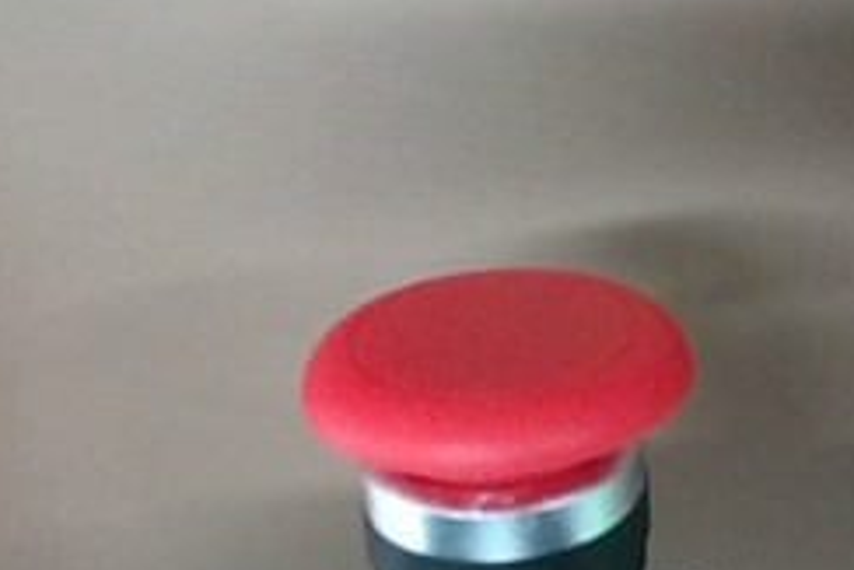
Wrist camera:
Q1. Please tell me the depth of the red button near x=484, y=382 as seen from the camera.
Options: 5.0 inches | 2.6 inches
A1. 5.0 inches

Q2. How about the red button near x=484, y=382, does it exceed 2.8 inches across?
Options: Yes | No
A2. No

